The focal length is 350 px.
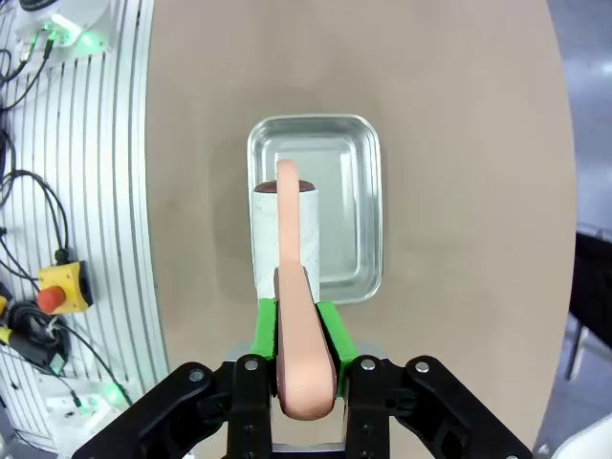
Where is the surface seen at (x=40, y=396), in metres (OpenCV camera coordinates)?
(-0.566, 0.342, 0.519)

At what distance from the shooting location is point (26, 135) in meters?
0.467

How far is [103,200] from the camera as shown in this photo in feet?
1.636

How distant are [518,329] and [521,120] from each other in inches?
11.74

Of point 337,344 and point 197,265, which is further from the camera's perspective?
point 197,265

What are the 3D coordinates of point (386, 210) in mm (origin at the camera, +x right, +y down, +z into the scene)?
(91, -28, 391)

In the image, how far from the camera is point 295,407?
0.100m

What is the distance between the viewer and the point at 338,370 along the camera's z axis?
11.6cm

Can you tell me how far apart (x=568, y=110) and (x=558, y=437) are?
1860 millimetres

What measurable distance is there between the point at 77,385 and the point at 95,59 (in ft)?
1.961

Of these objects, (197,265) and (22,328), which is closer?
(197,265)

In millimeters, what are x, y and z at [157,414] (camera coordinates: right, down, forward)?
(-42, 51, 82)

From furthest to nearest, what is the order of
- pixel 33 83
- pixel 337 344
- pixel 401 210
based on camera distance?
1. pixel 33 83
2. pixel 401 210
3. pixel 337 344

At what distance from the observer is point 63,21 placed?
391 millimetres

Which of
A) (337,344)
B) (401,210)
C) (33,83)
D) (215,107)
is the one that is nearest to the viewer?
(337,344)

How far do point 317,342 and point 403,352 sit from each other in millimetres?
337

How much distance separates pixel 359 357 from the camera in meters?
0.114

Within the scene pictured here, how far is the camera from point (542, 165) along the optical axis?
0.405 m

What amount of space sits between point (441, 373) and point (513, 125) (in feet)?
1.381

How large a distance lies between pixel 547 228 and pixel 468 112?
206 mm

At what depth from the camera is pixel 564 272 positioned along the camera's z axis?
42.9 centimetres

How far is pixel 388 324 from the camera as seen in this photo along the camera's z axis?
40.8 cm

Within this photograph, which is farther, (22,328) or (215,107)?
(22,328)
